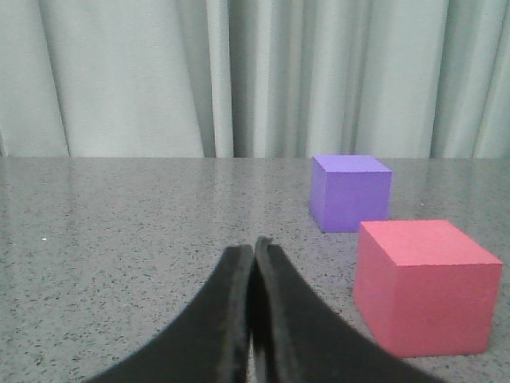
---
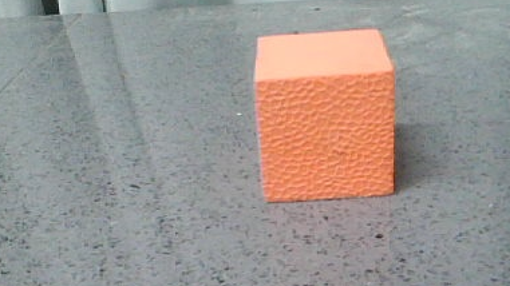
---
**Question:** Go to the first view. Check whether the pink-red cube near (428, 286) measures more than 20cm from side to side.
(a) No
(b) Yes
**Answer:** a

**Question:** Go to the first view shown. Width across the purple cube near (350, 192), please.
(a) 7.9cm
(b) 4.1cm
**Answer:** a

